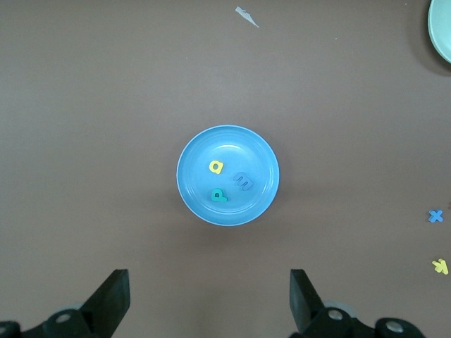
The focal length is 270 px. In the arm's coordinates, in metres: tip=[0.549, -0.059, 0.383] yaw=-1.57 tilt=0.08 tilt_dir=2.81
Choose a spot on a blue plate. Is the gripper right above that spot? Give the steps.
Blue plate: at (227, 167)
Going straight down, the gripper lands at: (227, 170)
Gap right in the image ≈ 0.000 m
Gap up in the image ≈ 0.006 m
Image right, in the arm's axes = (cos(yaw), sin(yaw)) = (cos(-1.57), sin(-1.57)) = (0.001, -1.000)
Image up, in the arm's axes = (-sin(yaw), cos(yaw)) = (1.000, 0.001)
Move = gap right · image right + gap up · image up = 0.000 · (0.001, -1.000) + 0.006 · (1.000, 0.001) = (0.006, 0.000) m
Goal = tip + move = (0.549, -0.059) + (0.006, 0.000) = (0.555, -0.059) m
Distance to move = √(0.006² + 0.000²) = 0.006 m
Lined up (within 0.02 m)? 0.006 < 0.02, so yes
